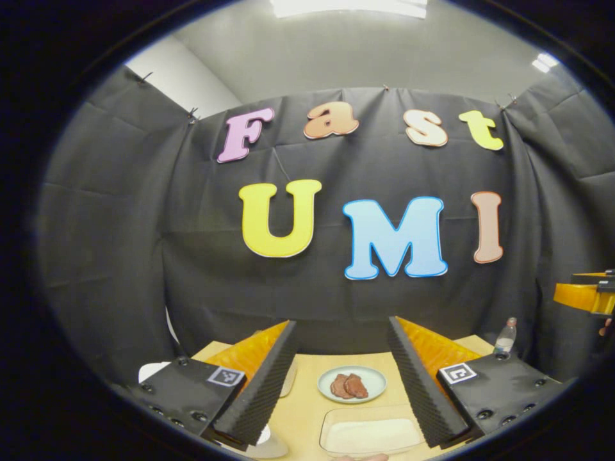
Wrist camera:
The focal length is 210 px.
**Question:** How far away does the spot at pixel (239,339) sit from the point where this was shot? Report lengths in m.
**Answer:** ~0.783 meters

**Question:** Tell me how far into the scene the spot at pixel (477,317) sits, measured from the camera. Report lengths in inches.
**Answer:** ~21.5 inches

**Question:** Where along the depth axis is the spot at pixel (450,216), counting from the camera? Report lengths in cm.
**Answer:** ~62.0 centimeters

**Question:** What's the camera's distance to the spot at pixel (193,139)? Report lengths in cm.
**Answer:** ~97.2 centimeters

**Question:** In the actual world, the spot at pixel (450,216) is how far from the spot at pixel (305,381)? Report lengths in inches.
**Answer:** ~33.7 inches

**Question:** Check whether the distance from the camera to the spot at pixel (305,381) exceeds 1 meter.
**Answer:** Nope

